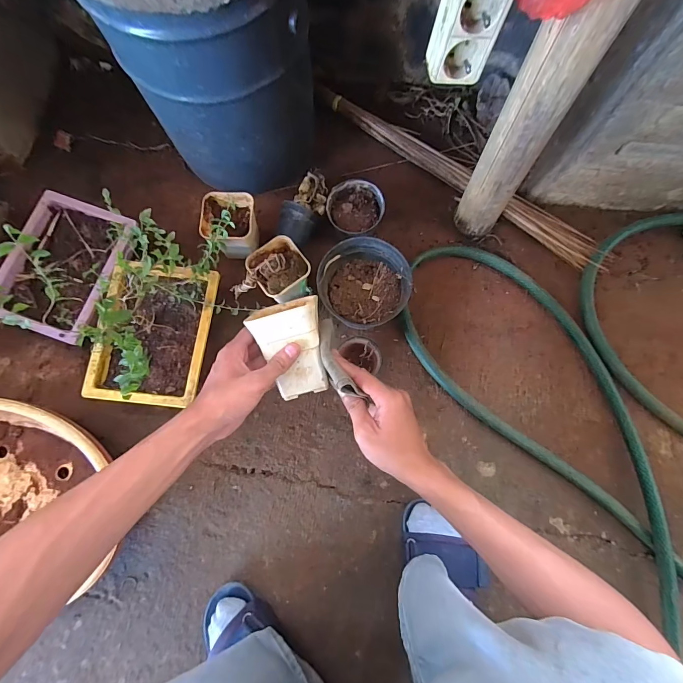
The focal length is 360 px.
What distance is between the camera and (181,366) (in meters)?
0.569

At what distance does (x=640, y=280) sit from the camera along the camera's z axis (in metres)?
0.670

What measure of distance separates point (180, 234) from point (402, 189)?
17.31 inches

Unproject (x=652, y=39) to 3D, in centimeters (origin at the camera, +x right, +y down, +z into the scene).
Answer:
(37.6, -36.5, 43.6)

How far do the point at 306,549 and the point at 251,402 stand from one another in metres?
0.331

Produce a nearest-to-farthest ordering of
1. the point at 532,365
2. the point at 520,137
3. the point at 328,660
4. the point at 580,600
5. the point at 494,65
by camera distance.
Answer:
1. the point at 580,600
2. the point at 520,137
3. the point at 328,660
4. the point at 532,365
5. the point at 494,65

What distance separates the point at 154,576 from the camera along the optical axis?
21.85 inches

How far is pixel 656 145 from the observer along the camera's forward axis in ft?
1.818

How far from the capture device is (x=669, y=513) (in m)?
0.568

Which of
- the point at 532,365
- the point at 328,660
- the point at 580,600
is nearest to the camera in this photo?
the point at 580,600

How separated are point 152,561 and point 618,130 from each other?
0.976m

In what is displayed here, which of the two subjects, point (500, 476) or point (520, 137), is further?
point (500, 476)

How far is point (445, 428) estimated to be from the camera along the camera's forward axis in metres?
0.604

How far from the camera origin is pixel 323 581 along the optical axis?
0.551 meters

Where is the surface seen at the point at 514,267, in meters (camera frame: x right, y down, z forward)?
(0.322, -0.138, 0.661)

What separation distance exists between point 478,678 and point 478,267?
59.9 centimetres

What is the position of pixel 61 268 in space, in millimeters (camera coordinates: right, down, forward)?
(-460, -119, 591)

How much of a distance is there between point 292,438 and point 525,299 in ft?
1.608

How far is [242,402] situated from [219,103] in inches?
16.25

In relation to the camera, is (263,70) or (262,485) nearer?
(263,70)

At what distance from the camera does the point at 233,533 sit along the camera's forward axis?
22.23 inches

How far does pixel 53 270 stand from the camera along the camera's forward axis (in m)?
0.585
